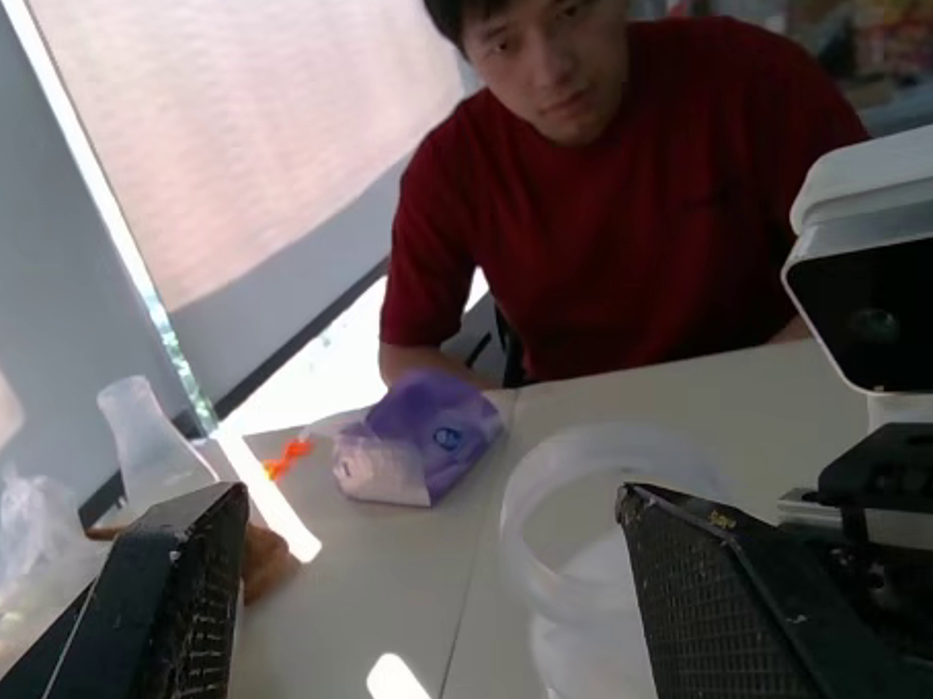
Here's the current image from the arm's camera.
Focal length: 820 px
Question: How far should the jaws open to grab the purple wad at (433, 423)? A rough figure will do.
Answer: Approx. 3 inches

Question: The purple wad at (433, 423) — how long is it? A rough figure will do.
Answer: Approx. 5 inches

